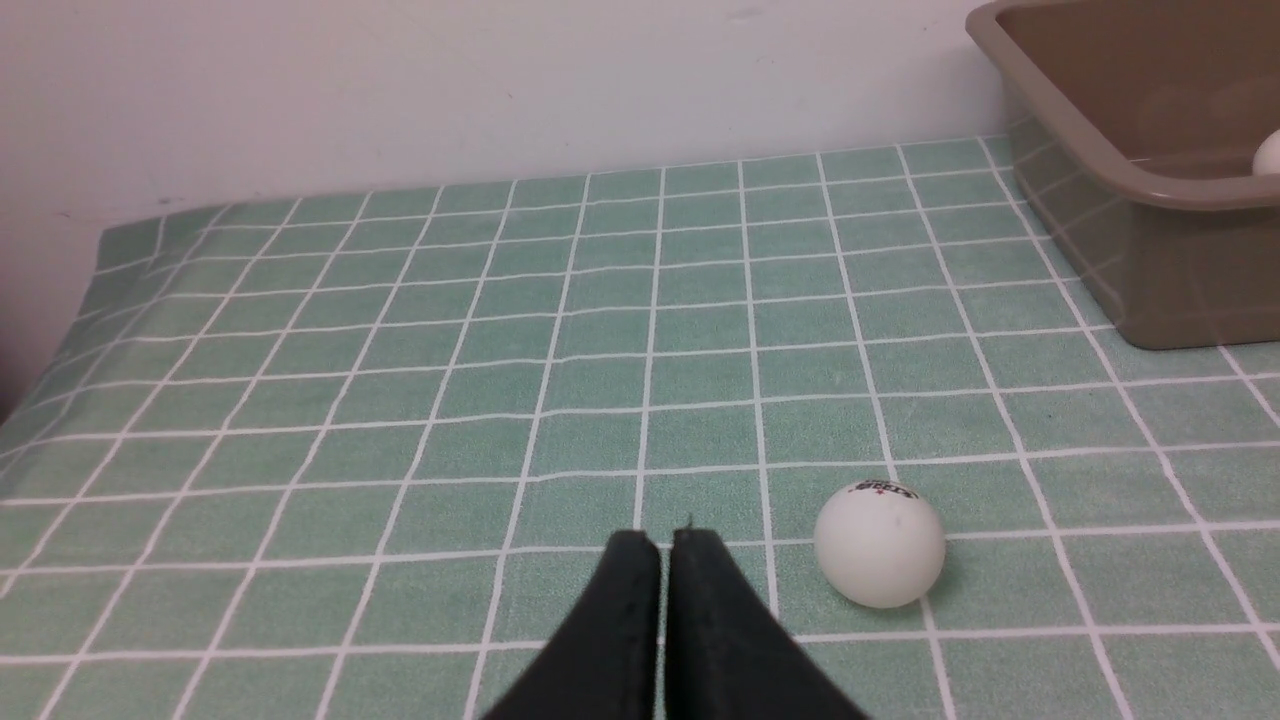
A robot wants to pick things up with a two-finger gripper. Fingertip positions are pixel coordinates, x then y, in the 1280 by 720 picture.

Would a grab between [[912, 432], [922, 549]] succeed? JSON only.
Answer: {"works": false, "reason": "finger_hits_object"}

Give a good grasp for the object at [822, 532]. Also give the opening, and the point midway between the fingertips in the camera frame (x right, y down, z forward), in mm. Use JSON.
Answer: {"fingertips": [[776, 545], [982, 592]], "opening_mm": 64, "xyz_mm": [74, 62, 286]}

